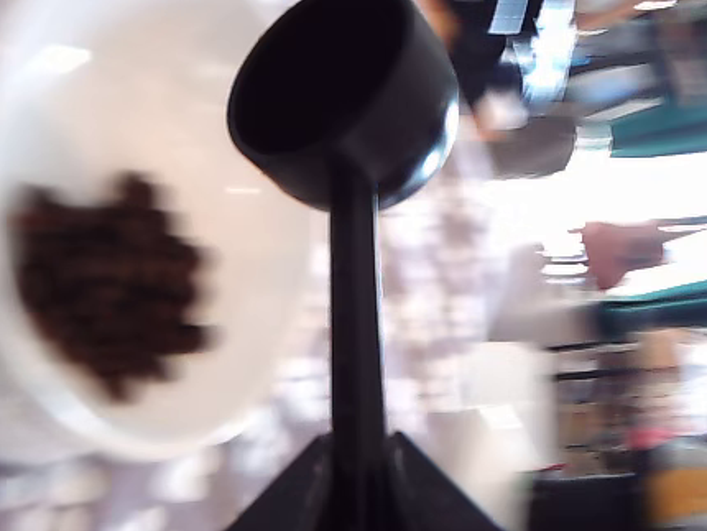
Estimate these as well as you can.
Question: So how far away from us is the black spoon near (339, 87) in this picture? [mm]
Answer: Roughly 162 millimeters.

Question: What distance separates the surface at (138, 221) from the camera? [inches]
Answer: Roughly 8 inches.

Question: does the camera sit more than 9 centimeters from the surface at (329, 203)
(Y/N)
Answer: Y.

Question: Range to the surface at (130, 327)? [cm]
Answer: Roughly 19 centimeters.

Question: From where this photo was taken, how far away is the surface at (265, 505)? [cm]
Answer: Roughly 10 centimeters.

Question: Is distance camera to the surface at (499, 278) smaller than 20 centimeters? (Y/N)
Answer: N.

